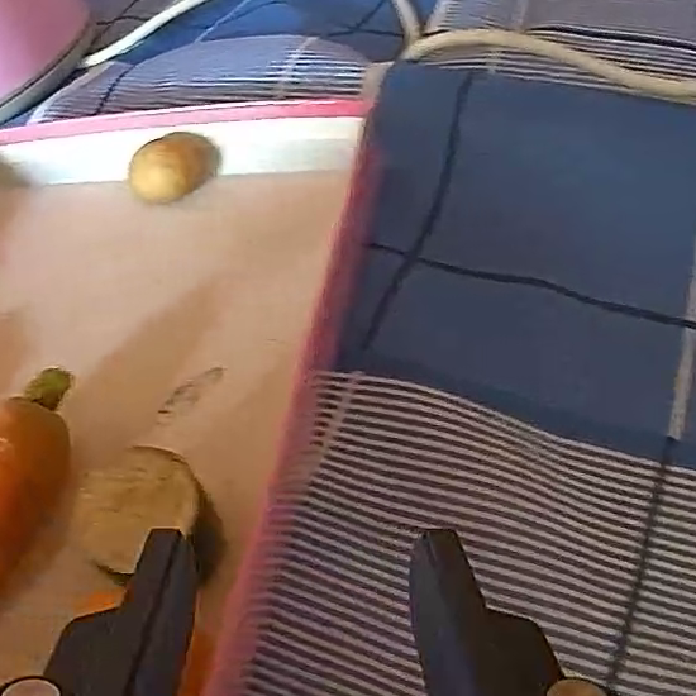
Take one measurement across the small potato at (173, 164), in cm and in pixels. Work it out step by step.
Actual size ≈ 3.7 cm
Opposite edges: (130, 192), (211, 141)
Apparent size = √((211 - 130)² + (192 - 141)²) = 96 px
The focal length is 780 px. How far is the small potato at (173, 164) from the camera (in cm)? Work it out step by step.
Distance = focal length · actual size / apparent size = 780 · 3.7 / 96 = 30.1 cm
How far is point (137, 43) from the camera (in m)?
0.404
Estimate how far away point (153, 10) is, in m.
0.433
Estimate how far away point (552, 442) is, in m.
0.204
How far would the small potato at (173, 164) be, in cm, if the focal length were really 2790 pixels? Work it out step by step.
Distance = focal length · actual size / apparent size = 2790 · 3.7 / 96 = 107.5 cm
